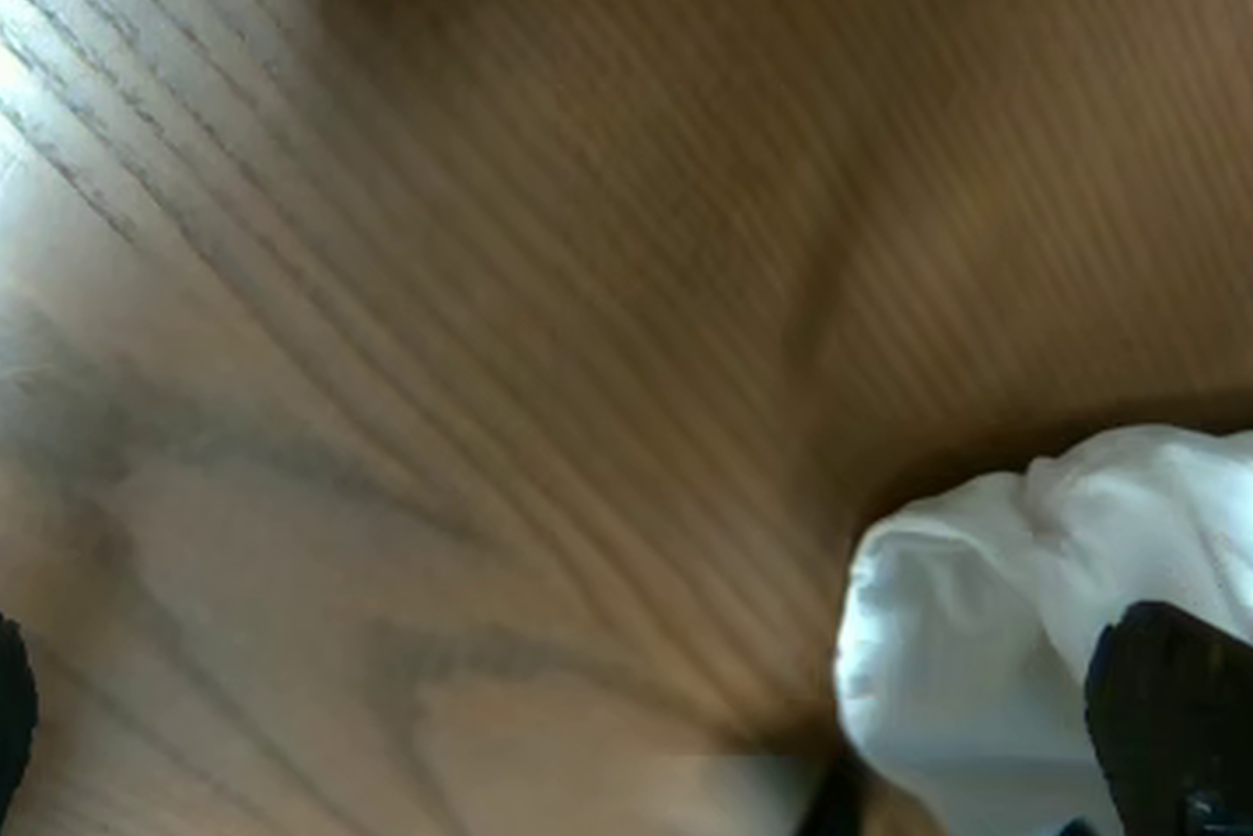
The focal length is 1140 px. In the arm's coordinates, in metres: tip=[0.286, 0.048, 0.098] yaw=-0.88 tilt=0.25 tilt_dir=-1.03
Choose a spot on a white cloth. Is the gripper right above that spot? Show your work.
White cloth: pixel (1237, 526)
Spot straight below the gripper: (401, 163)
Error right in the picture ≈ 0.165 m
Error up in the picture ≈ -0.082 m
Picture right, in the arm's axes = (cos(yaw), sin(yaw)) = (cos(-0.88), sin(-0.88)) = (0.637, -0.771)
Picture up, in the arm's axes = (-sin(yaw), cos(yaw)) = (0.771, 0.637)
Move = error right · picture right + error up · picture up = 0.165 · (0.637, -0.771) + (-0.082) · (0.771, 0.637) = (0.042, -0.179) m
Target = tip + move = (0.286, 0.048) + (0.042, -0.179) = (0.328, -0.131) m
Length of the move = √(0.042² + (-0.179)²) = 0.184 m
Lined up (within 0.02 m)? 0.184 ≥ 0.02, so no
